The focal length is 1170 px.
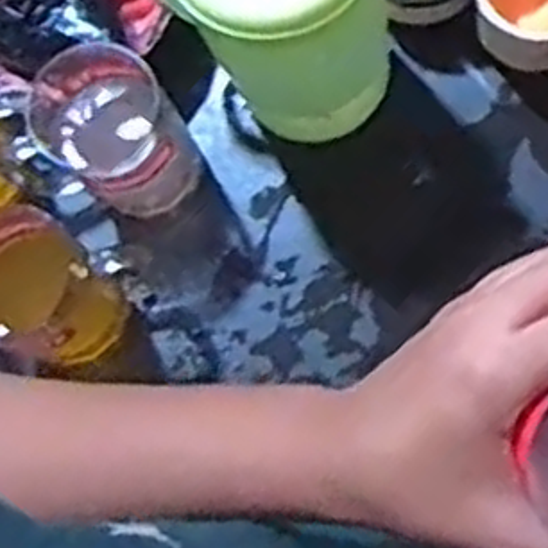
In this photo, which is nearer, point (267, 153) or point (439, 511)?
point (439, 511)

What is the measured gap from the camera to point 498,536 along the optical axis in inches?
16.56

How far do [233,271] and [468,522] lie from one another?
35.8 centimetres

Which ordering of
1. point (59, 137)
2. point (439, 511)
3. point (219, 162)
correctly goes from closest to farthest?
point (439, 511)
point (59, 137)
point (219, 162)

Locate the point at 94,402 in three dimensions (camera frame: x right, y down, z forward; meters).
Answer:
(-0.069, 0.049, 0.470)

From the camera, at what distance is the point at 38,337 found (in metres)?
0.633

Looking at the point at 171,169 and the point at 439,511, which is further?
the point at 171,169

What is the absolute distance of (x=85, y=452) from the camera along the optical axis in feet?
1.468

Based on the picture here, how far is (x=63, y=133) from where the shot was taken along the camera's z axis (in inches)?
27.26

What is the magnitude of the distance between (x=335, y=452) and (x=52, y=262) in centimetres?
30.7

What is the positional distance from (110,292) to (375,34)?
0.220 metres

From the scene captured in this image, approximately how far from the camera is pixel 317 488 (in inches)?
17.02

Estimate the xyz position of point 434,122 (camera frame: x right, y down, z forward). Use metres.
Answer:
(0.103, -0.098, 0.747)

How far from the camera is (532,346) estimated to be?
0.393m

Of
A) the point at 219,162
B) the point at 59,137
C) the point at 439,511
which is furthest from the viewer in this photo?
the point at 219,162

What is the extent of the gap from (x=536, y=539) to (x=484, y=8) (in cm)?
38.3

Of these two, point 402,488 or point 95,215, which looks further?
point 95,215

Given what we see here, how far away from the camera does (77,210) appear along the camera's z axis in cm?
76.5

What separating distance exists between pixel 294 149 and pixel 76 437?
356 millimetres

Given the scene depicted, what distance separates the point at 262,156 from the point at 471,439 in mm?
392

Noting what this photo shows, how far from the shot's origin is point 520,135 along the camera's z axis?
73.8cm

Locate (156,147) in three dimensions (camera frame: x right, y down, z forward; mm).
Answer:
(-67, -73, 678)

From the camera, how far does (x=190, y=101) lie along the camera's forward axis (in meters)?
0.773
